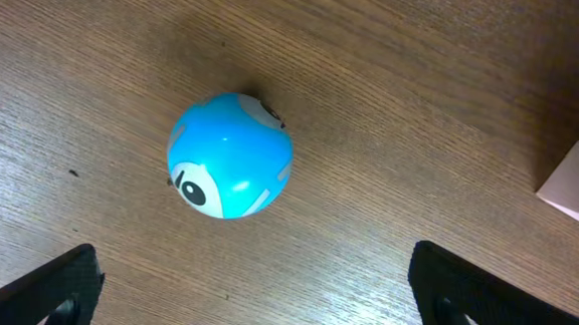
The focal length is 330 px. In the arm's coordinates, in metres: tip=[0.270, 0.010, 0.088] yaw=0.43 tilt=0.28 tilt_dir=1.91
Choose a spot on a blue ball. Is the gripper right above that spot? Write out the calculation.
Blue ball: pixel (228, 154)
Going straight down, the gripper lands at: (254, 202)
Gap right in the image ≈ -0.011 m
Gap up in the image ≈ 0.022 m
Image right, in the arm's axes = (cos(yaw), sin(yaw)) = (cos(0.43), sin(0.43)) = (0.909, 0.417)
Image up, in the arm's axes = (-sin(yaw), cos(yaw)) = (-0.417, 0.909)
Move = gap right × image right + gap up × image up = -0.011 × (0.909, 0.417) + 0.022 × (-0.417, 0.909) = (-0.019, 0.015) m
New position = tip + move = (0.270, 0.010) + (-0.019, 0.015) = (0.251, 0.025) m
Length of the move = √((-0.019)² + 0.015²) = 0.024 m
Lined up (within 0.02 m)? 0.024 ≥ 0.02, so no
